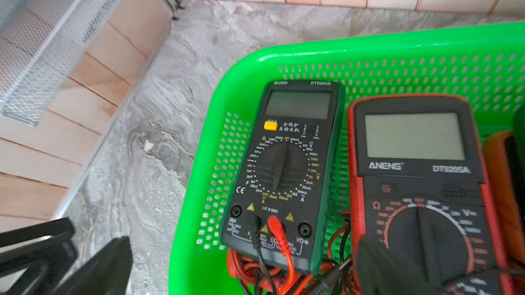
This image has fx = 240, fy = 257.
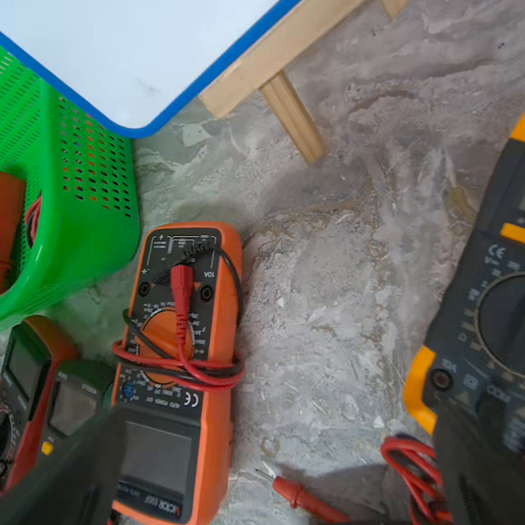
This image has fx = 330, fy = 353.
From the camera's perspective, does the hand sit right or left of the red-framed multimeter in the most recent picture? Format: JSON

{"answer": "right"}

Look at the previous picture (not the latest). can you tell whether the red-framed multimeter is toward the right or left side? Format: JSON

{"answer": "right"}

